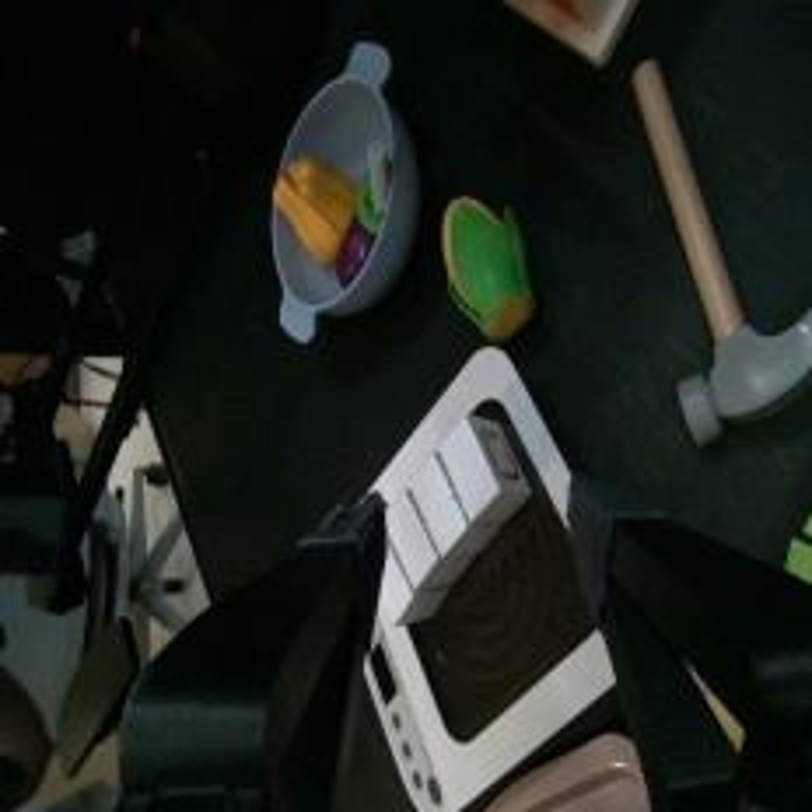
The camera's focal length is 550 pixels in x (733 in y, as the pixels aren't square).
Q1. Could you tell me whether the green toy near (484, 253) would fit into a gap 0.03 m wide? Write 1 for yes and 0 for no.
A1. 0

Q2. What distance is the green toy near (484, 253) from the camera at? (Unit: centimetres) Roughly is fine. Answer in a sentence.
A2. The estimated depth of the green toy near (484, 253) from the camera is 31 cm.

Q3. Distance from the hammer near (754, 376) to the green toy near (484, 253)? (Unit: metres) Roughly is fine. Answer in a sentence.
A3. The estimated distance from the hammer near (754, 376) to the green toy near (484, 253) is 0.15 m.

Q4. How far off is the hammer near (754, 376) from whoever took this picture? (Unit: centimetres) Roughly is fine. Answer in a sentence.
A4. The range from the camera to the hammer near (754, 376) is 24 cm.

